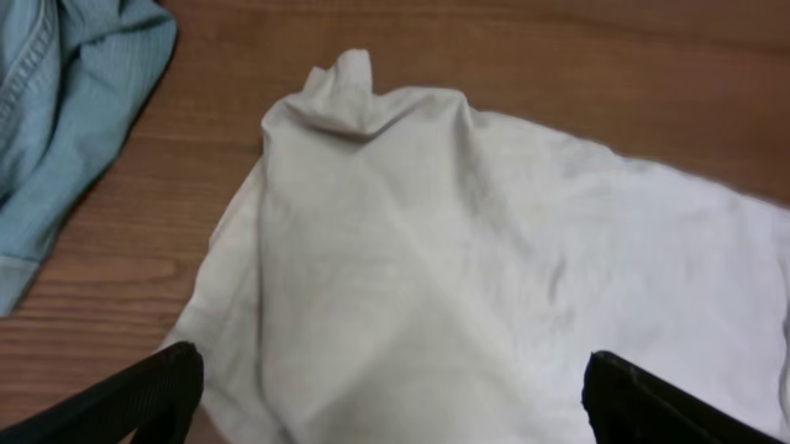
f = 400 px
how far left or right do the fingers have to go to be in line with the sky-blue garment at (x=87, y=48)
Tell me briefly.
Something like 0.213 m to the left.
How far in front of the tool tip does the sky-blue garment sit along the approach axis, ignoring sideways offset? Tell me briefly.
Around 0.227 m forward.
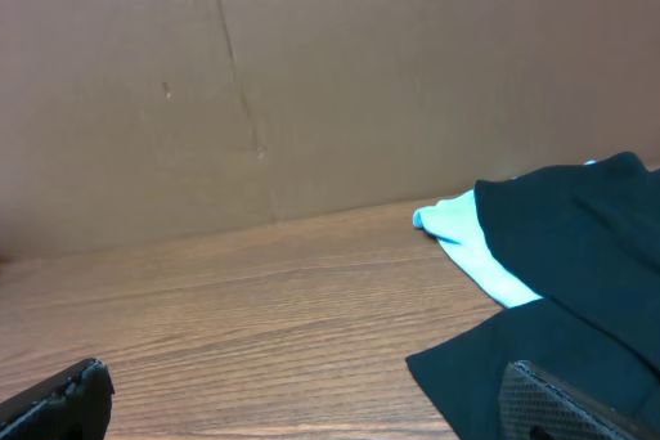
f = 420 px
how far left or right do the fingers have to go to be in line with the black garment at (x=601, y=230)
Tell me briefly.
Something like 0.277 m to the right.
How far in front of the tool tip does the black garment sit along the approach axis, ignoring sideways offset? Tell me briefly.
Around 0.284 m forward.
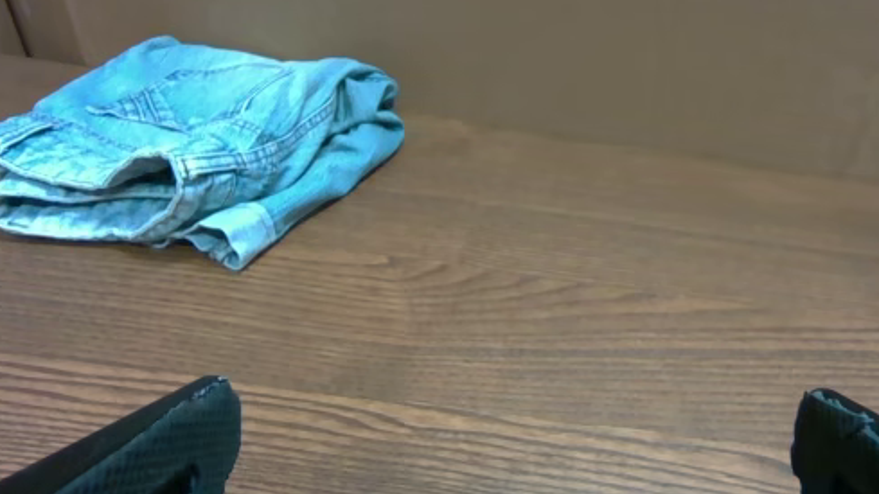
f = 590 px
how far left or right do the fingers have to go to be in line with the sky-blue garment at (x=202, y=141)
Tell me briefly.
Something like 0.197 m to the left.
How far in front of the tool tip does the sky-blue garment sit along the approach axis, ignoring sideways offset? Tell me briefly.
Around 0.268 m forward.
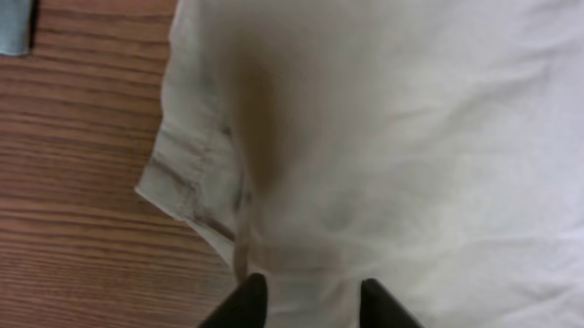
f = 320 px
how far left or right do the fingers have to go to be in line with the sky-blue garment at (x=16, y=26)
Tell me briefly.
Something like 0.139 m to the left.
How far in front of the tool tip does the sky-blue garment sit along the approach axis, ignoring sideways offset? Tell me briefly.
Around 0.092 m forward.
